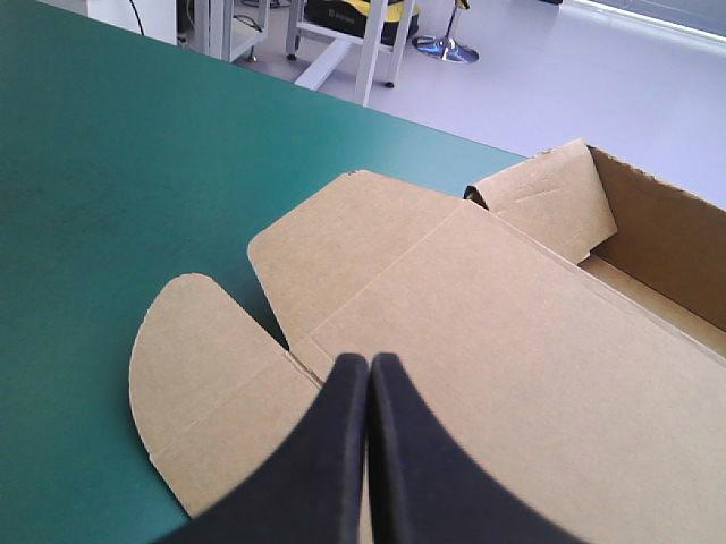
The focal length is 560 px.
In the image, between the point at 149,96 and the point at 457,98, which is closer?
the point at 149,96

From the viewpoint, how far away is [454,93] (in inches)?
93.76

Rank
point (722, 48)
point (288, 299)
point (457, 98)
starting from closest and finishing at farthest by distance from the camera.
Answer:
point (288, 299), point (457, 98), point (722, 48)

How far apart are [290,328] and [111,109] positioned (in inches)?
15.92

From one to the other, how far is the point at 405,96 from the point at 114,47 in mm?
1622

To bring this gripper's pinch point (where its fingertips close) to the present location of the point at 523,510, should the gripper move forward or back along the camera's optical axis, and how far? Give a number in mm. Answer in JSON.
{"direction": "back", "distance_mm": 55}

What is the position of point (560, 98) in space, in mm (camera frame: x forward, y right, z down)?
(2553, 902, -670)

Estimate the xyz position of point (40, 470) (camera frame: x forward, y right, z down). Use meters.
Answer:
(0.302, -0.171, 0.120)

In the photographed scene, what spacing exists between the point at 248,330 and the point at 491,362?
0.507 ft

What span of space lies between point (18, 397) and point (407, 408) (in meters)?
0.325

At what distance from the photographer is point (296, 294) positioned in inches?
15.15

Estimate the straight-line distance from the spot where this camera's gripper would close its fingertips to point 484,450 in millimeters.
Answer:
217

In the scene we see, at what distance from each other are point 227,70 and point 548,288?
0.570m

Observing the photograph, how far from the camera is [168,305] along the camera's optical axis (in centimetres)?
37.5

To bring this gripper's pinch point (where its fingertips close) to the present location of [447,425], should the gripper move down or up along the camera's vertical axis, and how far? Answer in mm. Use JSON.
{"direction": "down", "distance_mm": 71}

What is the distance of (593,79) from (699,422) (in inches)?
112.56

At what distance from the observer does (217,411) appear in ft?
1.094

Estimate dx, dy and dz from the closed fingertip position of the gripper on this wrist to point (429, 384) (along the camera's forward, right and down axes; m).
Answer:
(0.214, 0.039, 0.051)

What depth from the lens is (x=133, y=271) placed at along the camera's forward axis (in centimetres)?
43.4

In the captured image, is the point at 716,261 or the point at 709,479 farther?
the point at 716,261

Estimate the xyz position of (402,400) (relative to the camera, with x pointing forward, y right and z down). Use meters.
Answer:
(0.096, 0.007, 0.027)

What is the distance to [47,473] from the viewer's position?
0.301 meters

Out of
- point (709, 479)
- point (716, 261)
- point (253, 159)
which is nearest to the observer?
point (709, 479)

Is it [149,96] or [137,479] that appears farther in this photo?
[149,96]

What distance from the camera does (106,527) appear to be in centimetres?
28.6

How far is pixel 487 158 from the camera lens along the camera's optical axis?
71.3 centimetres

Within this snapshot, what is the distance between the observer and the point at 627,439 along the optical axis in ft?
1.025
